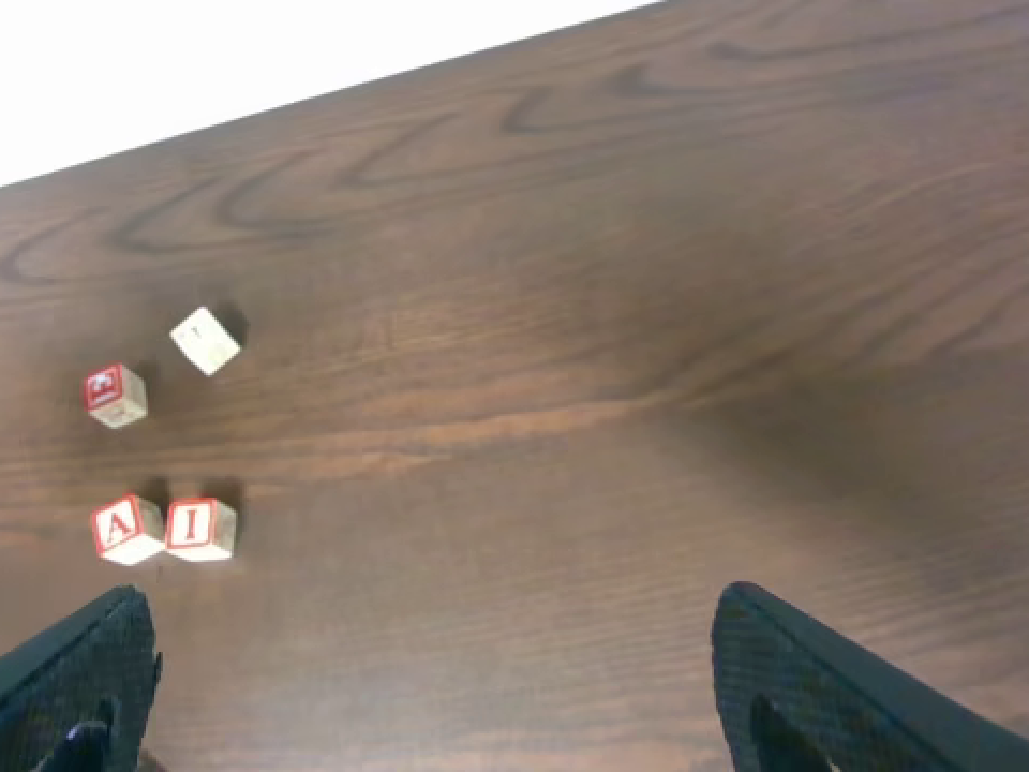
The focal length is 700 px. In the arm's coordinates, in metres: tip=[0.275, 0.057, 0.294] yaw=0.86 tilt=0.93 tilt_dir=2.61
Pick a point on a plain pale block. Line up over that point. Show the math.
Plain pale block: at (209, 346)
Where the gripper would land: (562, 714)
Offset right in the picture ≈ -0.217 m
Offset up in the picture ≈ 0.226 m
Picture right, in the arm's axes = (cos(yaw), sin(yaw)) = (cos(0.86), sin(0.86)) = (0.652, 0.758)
Picture up, in the arm's axes = (-sin(yaw), cos(yaw)) = (-0.758, 0.652)
Move = offset right × picture right + offset up × picture up = -0.217 × (0.652, 0.758) + 0.226 × (-0.758, 0.652) = (-0.313, -0.017) m
New position = tip + move = (0.275, 0.057) + (-0.313, -0.017) = (-0.038, 0.040) m
Length of the move = √((-0.313)² + (-0.017)²) = 0.313 m
Already lined up (within 0.02 m)? 0.313 ≥ 0.02, so no
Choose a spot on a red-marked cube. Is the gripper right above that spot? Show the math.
Red-marked cube: at (114, 387)
Where the gripper would land: (562, 714)
Offset right in the picture ≈ -0.282 m
Offset up in the picture ≈ 0.200 m
Picture right, in the arm's axes = (cos(yaw), sin(yaw)) = (cos(0.86), sin(0.86)) = (0.652, 0.758)
Picture up, in the arm's axes = (-sin(yaw), cos(yaw)) = (-0.758, 0.652)
Move = offset right × picture right + offset up × picture up = -0.282 × (0.652, 0.758) + 0.200 × (-0.758, 0.652) = (-0.335, -0.083) m
New position = tip + move = (0.275, 0.057) + (-0.335, -0.083) = (-0.060, -0.026) m
Length of the move = √((-0.335)² + (-0.083)²) = 0.345 m
Lined up (within 0.02 m)? 0.345 ≥ 0.02, so no
